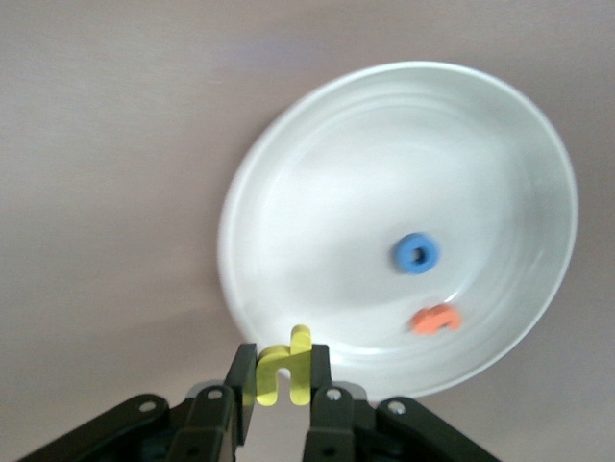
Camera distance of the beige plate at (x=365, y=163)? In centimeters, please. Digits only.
20.8
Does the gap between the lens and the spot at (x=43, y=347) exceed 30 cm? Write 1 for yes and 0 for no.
0
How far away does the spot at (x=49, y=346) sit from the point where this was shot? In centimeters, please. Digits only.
23.4
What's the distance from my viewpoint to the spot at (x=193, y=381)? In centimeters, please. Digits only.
25.1
